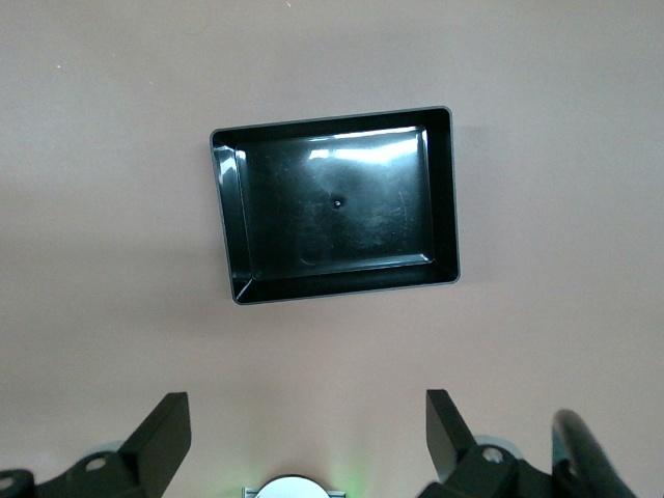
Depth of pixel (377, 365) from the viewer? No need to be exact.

I'd estimate 69 centimetres.

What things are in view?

A black tray, gripper fingers, a pale surface

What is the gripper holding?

The gripper isn't holding anything.

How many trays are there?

There is one tray.

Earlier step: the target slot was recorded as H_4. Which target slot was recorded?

The recorded target slot was H_4.

